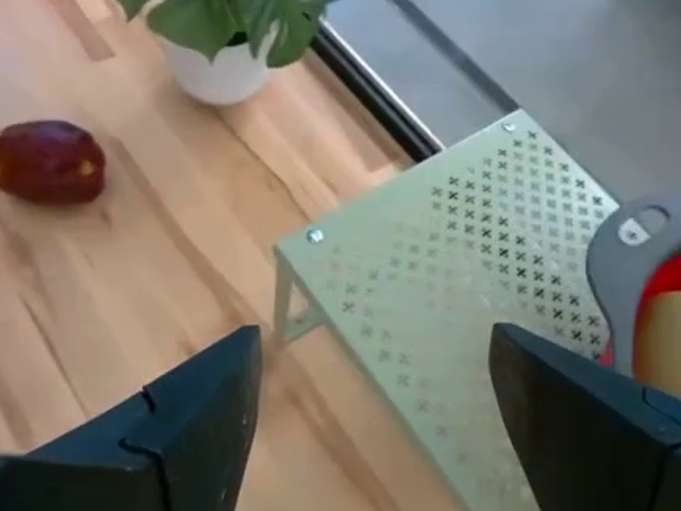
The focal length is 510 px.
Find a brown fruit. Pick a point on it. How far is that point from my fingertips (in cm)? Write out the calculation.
Where the fingertips would meet: pixel (390, 350), depth ≈ 10.9 cm
Brown fruit: pixel (46, 159), depth ≈ 38.0 cm
Forward = object depth - fingertip depth = 38.0 - 10.9 = 27.1 cm
Right of the fingertips ≈ -23.1 cm
Down from the fingertips ≈ -9.7 cm
Distance = sqrt(forward^2 + right^2 + down^2) = sqrt(27.1^2 + (-23.1)^2 + (-9.7)^2) = 36.9 cm
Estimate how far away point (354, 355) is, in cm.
27.1
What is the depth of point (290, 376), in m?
0.392
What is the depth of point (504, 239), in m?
0.318
